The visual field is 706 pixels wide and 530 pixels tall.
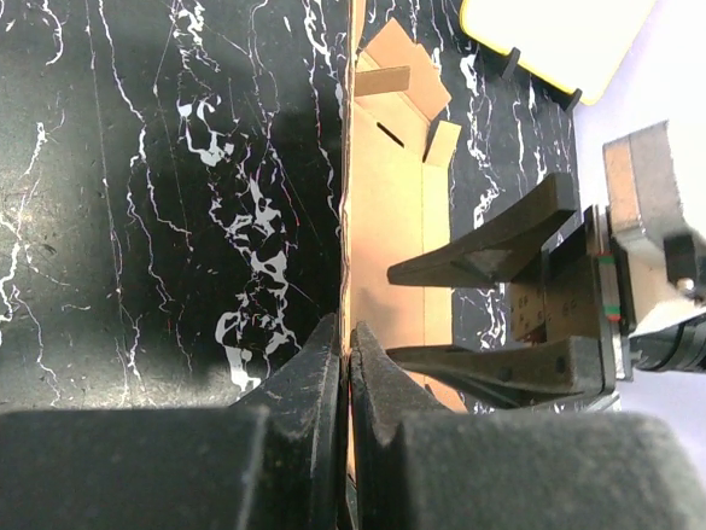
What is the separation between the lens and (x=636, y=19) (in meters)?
0.566

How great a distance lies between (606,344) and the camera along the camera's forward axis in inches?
7.50

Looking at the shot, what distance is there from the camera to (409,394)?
86 mm

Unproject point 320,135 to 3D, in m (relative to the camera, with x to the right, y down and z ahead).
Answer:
(-0.024, -0.096, 0.352)

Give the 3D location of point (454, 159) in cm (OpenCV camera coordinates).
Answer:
(9.8, -10.1, 45.8)

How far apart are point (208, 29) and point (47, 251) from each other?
0.545ft

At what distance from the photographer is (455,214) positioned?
45.7cm

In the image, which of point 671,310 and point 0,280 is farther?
point 0,280

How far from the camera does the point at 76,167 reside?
0.245 metres

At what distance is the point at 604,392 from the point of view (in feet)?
0.611

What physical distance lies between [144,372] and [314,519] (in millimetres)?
232

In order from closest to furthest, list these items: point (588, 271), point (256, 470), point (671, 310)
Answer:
1. point (256, 470)
2. point (671, 310)
3. point (588, 271)

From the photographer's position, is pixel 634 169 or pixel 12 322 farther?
pixel 12 322

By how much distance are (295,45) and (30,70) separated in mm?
171

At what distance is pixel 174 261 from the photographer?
27.7 cm

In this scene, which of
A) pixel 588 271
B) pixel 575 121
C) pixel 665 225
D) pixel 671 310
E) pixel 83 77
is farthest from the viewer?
pixel 575 121

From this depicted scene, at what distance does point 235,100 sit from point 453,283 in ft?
0.598

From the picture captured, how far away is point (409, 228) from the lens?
373mm

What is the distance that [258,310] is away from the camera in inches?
12.30

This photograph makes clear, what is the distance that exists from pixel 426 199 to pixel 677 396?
0.500 m

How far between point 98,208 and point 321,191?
0.152 metres

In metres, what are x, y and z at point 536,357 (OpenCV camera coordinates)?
(0.082, 0.041, 0.209)

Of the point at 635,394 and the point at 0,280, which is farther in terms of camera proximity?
the point at 635,394
